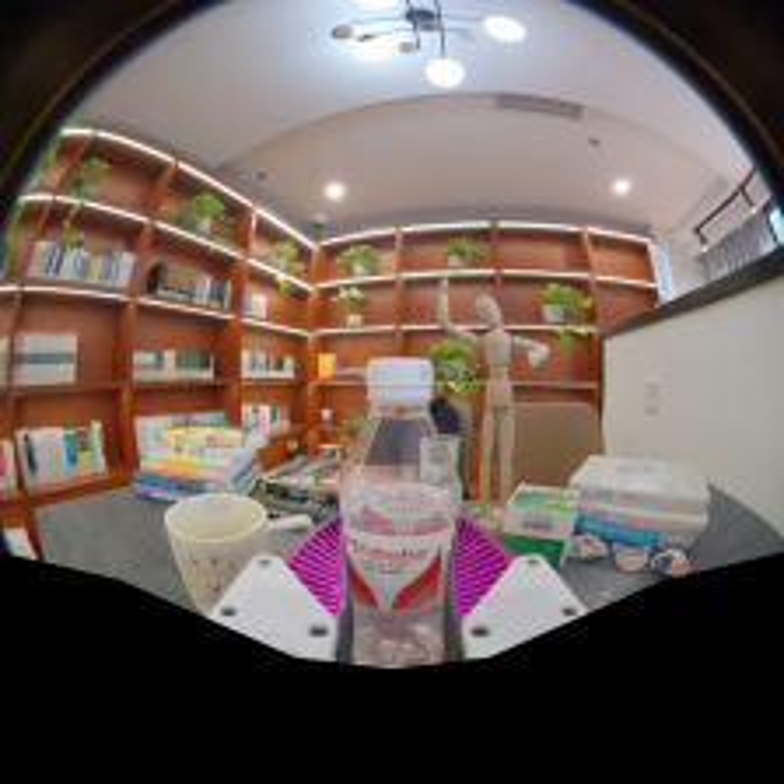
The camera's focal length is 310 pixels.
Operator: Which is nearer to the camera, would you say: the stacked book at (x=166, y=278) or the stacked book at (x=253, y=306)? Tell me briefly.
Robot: It looks like the stacked book at (x=166, y=278) is nearer.
